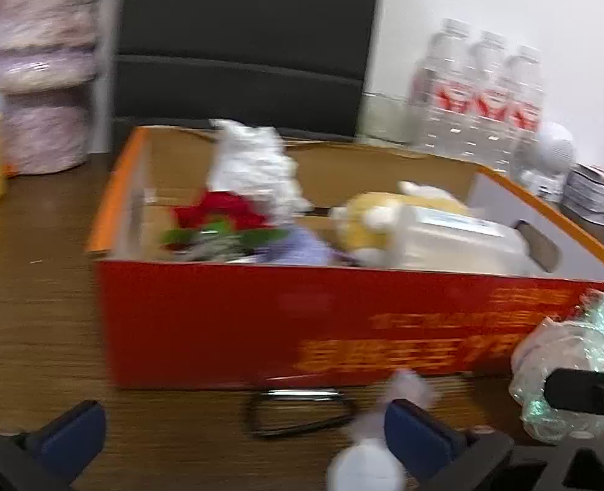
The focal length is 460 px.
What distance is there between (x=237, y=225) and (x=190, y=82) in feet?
0.778

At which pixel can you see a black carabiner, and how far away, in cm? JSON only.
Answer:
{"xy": [298, 411], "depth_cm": 20.4}

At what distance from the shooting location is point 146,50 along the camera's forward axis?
1.315ft

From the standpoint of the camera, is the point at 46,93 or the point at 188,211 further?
the point at 46,93

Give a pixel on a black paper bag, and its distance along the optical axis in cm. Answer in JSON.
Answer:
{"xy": [248, 15], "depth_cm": 40.9}

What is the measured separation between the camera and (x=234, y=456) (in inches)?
6.92

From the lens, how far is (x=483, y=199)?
1.431 ft

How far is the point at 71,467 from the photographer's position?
99 mm

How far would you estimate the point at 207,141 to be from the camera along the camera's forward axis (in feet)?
1.220

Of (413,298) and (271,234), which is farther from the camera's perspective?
(271,234)

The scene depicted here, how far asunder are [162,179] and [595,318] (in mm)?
333

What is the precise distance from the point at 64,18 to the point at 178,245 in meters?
0.292

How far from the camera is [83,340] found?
22.0 cm

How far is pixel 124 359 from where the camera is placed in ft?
0.605

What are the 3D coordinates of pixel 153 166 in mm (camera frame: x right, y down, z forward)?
(-123, -69, 368)

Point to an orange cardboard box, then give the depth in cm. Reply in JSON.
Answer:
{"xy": [310, 322], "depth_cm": 19.4}

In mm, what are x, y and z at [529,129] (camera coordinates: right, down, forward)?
(327, -169, 585)

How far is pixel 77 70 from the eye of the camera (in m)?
0.397

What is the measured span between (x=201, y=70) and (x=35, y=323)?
11.73 inches

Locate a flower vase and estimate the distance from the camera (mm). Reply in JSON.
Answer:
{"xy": [43, 64], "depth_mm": 370}

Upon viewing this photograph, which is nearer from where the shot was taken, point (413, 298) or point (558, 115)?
point (413, 298)
